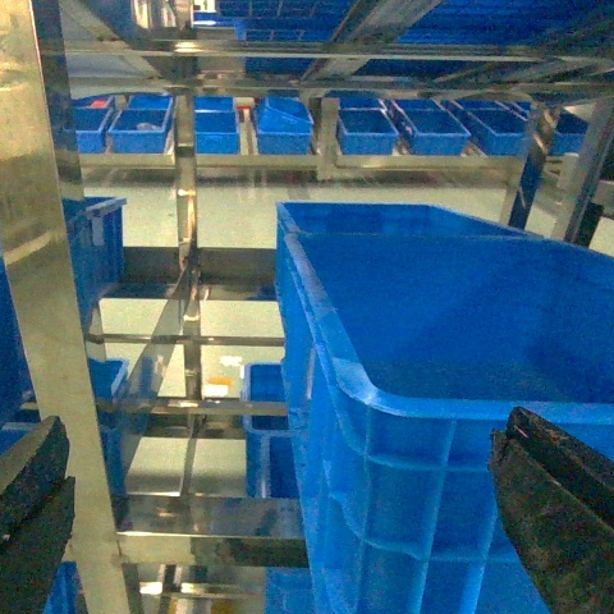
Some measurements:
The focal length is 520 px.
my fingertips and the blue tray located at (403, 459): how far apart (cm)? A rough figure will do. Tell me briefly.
The separation between the fingertips and the blue tray located at (403, 459) measures 14 centimeters.
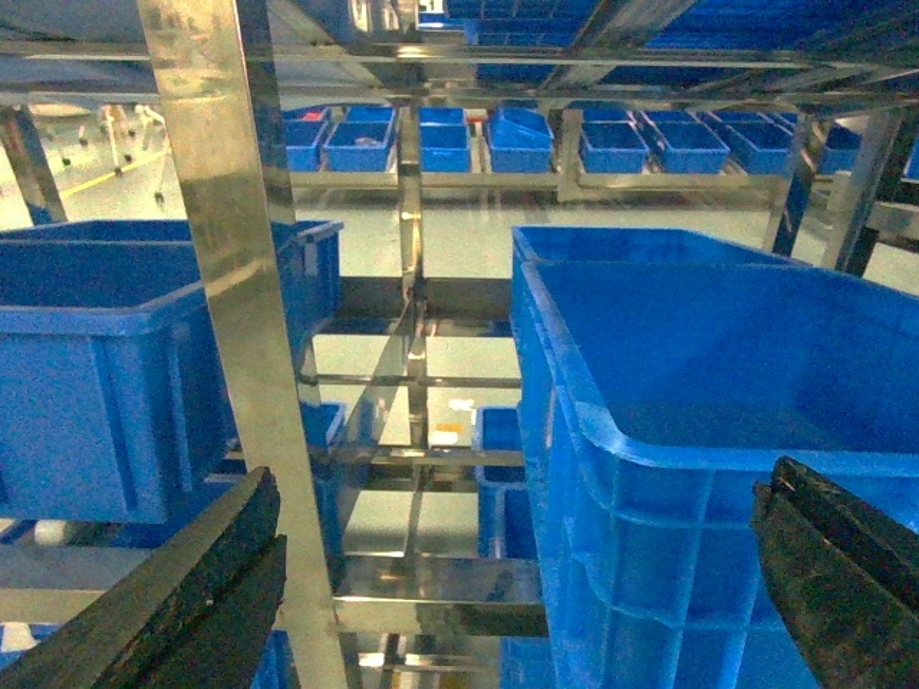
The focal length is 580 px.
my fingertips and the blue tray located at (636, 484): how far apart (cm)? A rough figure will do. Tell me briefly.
The separation between the fingertips and the blue tray located at (636, 484) measures 14 centimeters.
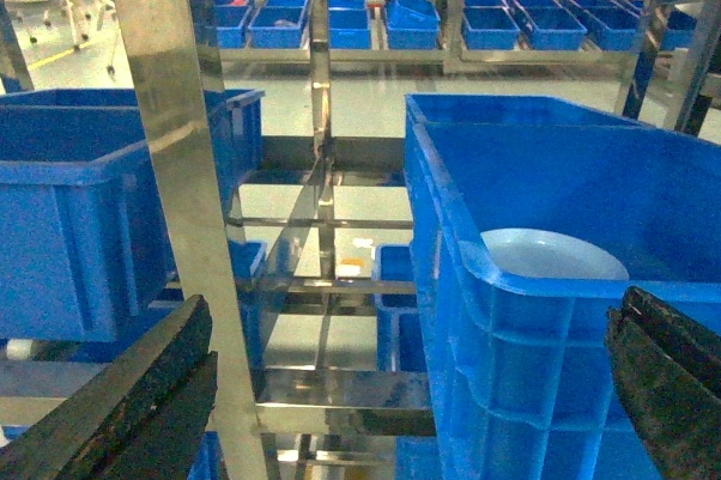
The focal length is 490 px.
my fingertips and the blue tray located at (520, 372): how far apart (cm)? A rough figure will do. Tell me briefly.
The separation between the fingertips and the blue tray located at (520, 372) measures 16 centimeters.
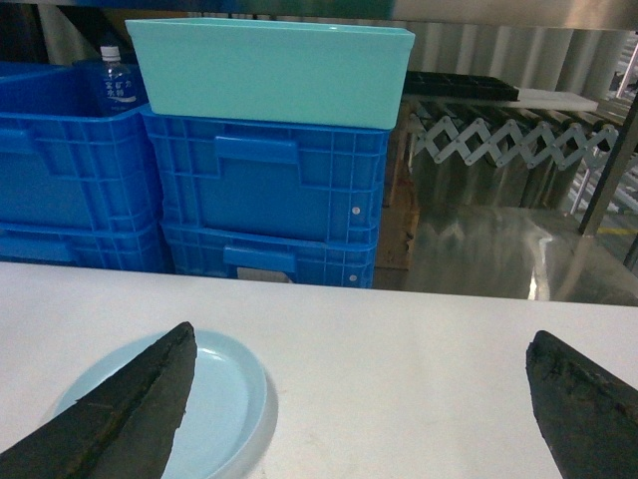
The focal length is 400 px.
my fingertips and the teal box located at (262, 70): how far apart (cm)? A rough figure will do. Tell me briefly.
The separation between the fingertips and the teal box located at (262, 70) measures 42 centimeters.
